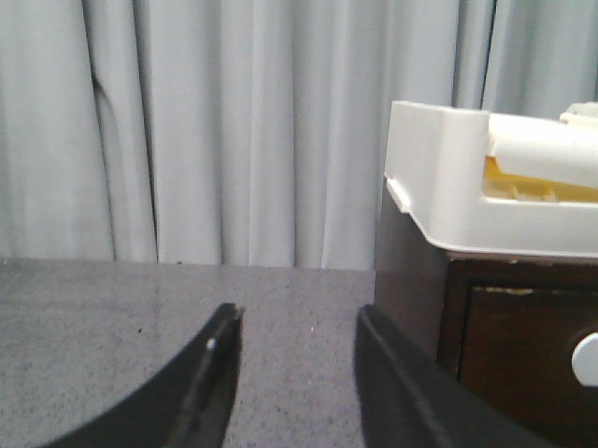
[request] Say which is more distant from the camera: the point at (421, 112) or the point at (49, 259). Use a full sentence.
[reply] Of the point at (421, 112) and the point at (49, 259), the one with the larger depth is the point at (49, 259).
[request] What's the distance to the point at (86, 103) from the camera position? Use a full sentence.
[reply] The estimated depth of the point at (86, 103) from the camera is 72 cm.
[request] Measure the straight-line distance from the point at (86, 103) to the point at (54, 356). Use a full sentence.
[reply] The point at (86, 103) and the point at (54, 356) are 39 cm apart.
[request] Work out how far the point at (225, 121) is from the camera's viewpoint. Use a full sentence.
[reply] The camera sees the point at (225, 121) at a depth of 74 cm.
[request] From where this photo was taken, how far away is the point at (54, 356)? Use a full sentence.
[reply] Relative to the camera, the point at (54, 356) sits at a depth of 51 cm.
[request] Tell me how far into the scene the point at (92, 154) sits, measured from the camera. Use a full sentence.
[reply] The distance from the camera to the point at (92, 154) comes out to 73 cm.
